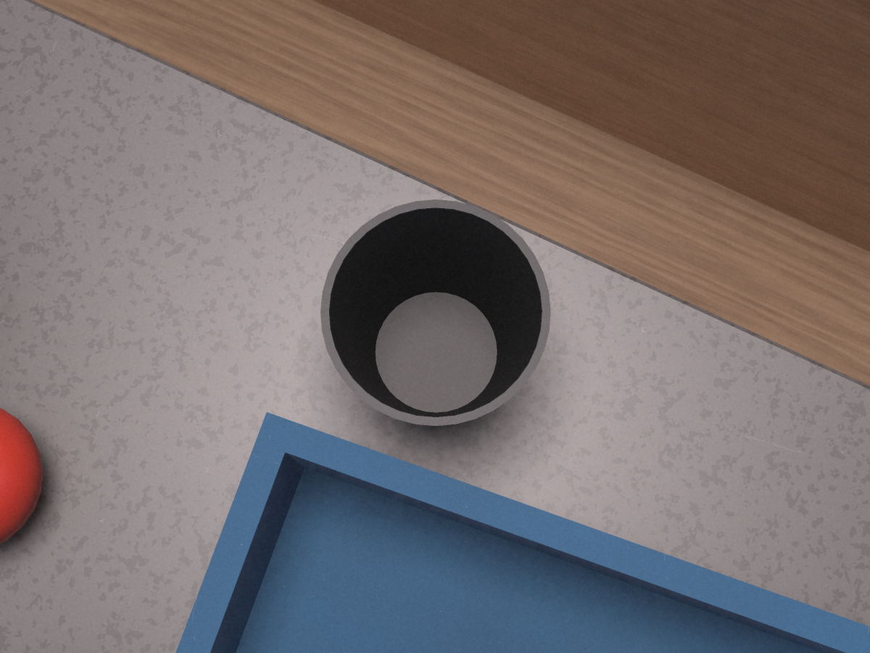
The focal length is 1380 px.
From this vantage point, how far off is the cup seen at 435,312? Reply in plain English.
The camera is 575 millimetres from the cup seen at 435,312.
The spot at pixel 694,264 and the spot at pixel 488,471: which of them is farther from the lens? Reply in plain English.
My answer is the spot at pixel 694,264.
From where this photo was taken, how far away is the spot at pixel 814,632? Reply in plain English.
Estimated at 482 millimetres.
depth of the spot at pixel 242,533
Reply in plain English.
I'd estimate 489 millimetres.
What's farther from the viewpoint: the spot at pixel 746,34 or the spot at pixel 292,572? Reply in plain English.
My answer is the spot at pixel 746,34.
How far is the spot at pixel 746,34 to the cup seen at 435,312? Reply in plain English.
They're about 600 millimetres apart.
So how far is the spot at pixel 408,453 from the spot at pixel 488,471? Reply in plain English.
Straight line: 34 millimetres.
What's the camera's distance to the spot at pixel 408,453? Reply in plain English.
568 millimetres from the camera.
